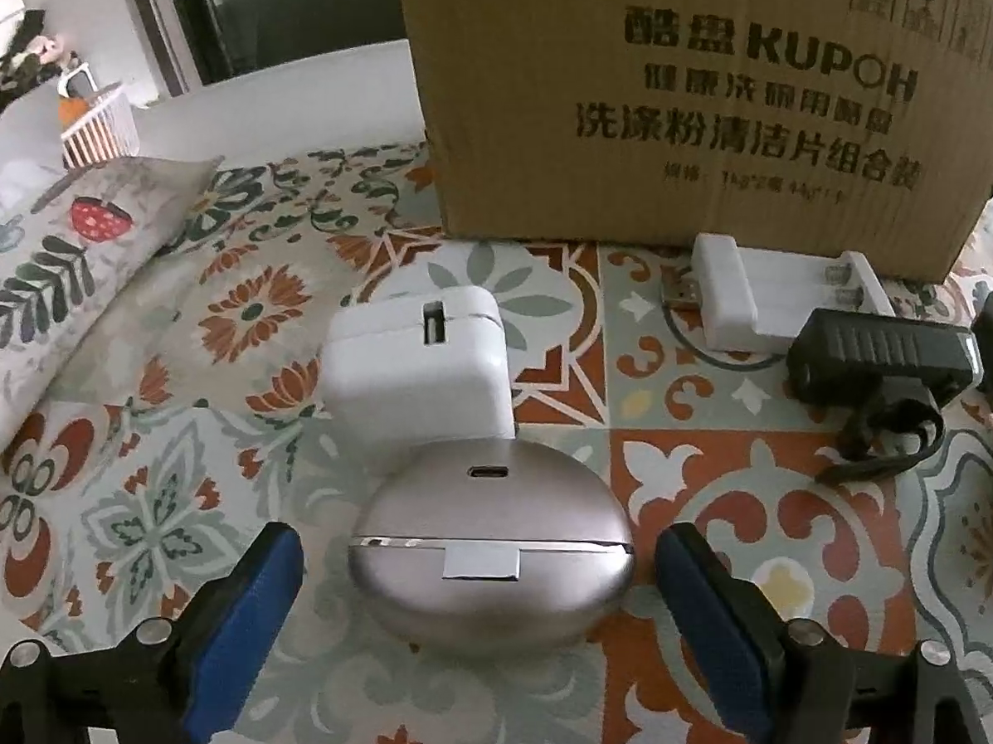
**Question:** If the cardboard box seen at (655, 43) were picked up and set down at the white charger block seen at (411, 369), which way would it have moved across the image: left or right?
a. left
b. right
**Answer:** a. left

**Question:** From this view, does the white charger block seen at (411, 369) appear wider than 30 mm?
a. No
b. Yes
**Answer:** b. Yes

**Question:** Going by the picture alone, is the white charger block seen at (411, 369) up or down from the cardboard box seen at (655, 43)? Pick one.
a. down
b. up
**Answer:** a. down

